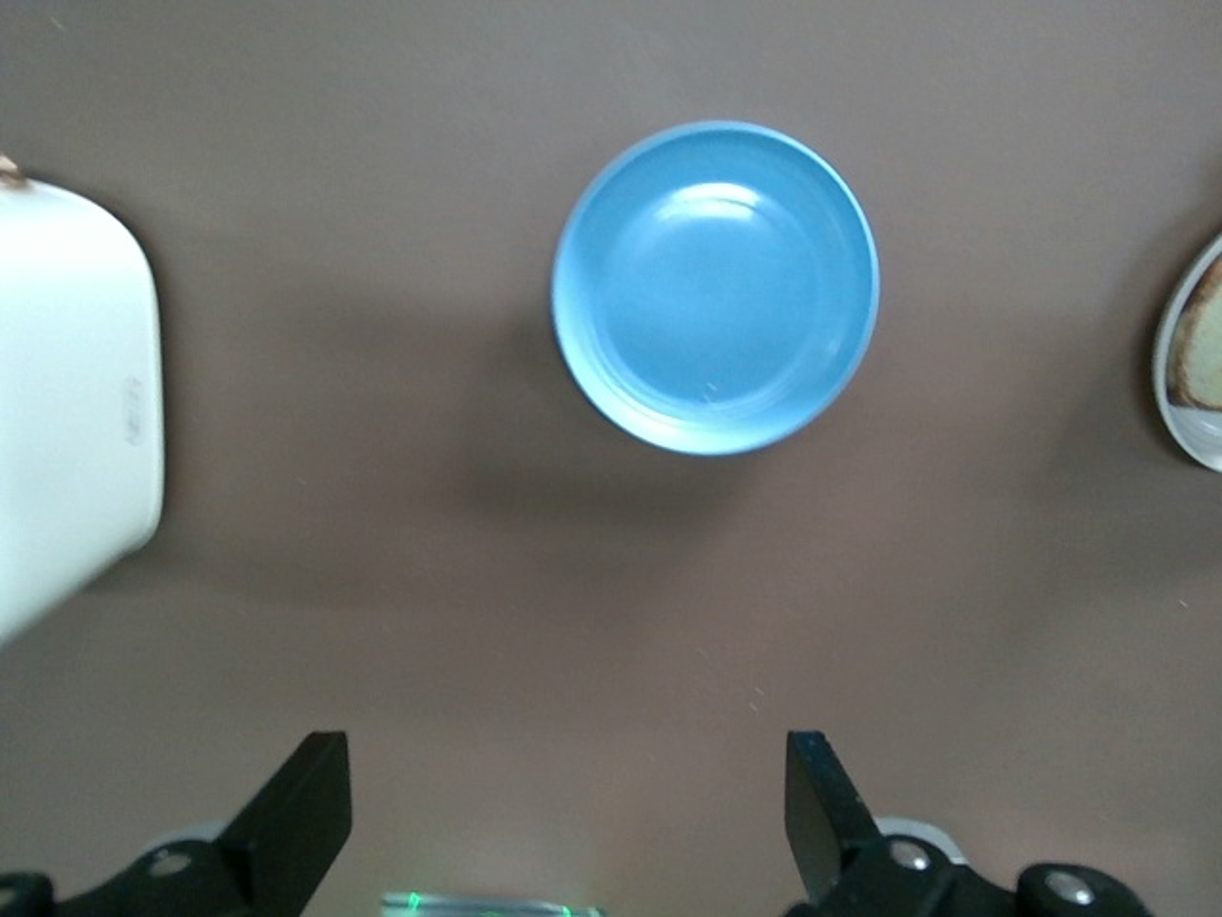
46 centimetres of clearance, enough for the blue plate near (715,281)? Reply YES or NO. YES
What is the depth value of the bread slice near (1194,373)? In cm, please. Maybe 48.4 centimetres.
